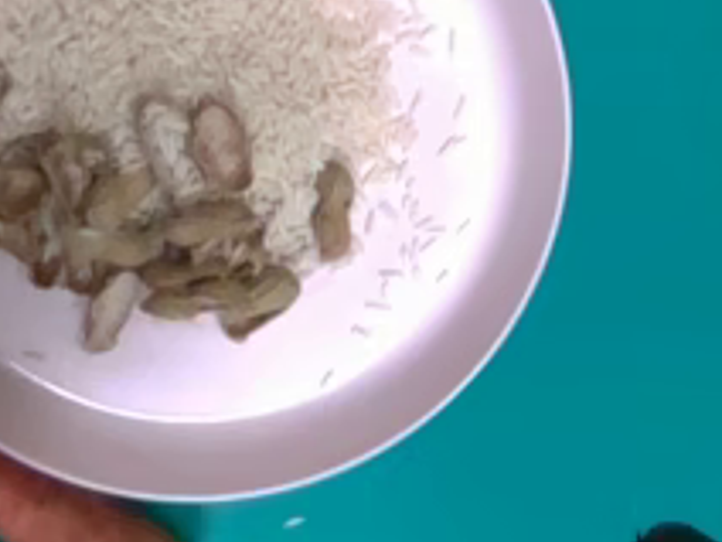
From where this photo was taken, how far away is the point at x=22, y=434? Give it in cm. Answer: 28.8 cm
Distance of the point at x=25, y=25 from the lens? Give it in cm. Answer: 26.3 cm
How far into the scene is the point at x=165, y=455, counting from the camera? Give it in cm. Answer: 30.3 cm
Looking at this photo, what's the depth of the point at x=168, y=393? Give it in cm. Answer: 30.5 cm
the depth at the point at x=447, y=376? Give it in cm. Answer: 30.6 cm
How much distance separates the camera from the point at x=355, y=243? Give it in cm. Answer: 30.1 cm
